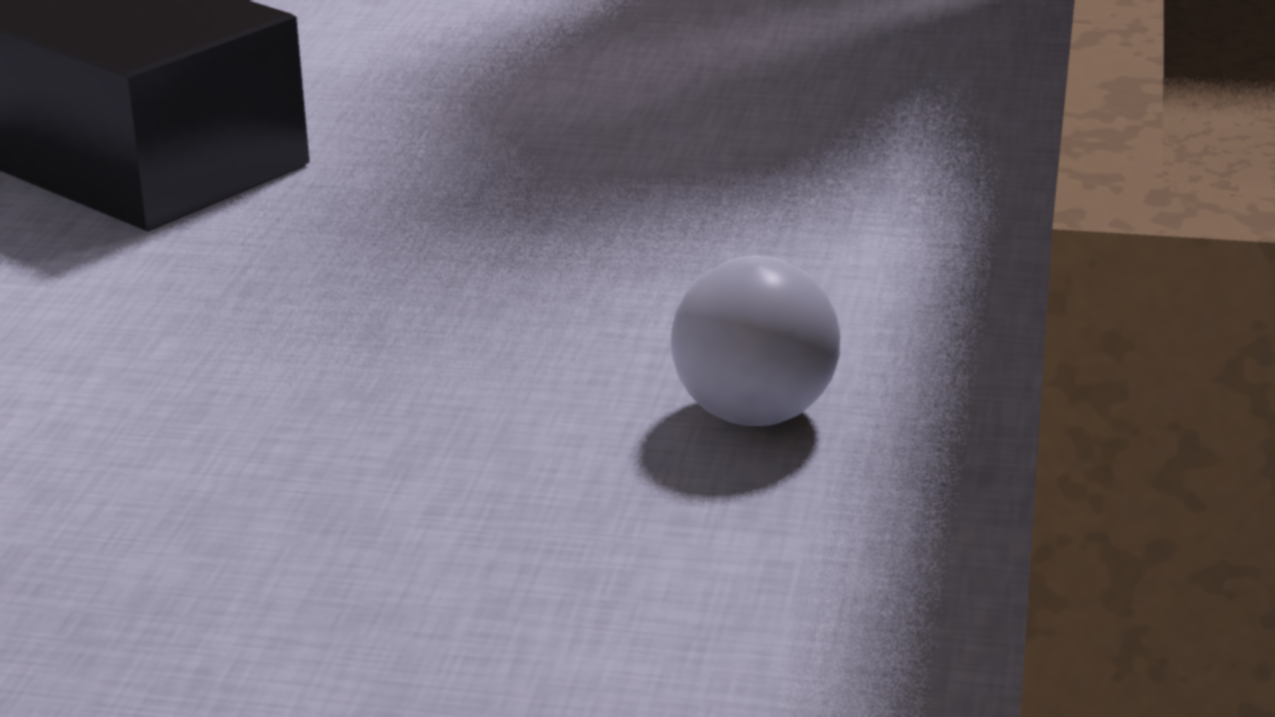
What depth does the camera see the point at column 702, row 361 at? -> 36 cm
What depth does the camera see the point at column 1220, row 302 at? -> 14 cm
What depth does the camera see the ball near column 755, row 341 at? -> 35 cm
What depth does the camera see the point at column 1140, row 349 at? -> 15 cm
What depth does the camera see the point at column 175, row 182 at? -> 43 cm
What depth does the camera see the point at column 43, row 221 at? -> 44 cm
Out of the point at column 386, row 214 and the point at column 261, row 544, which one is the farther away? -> The point at column 386, row 214
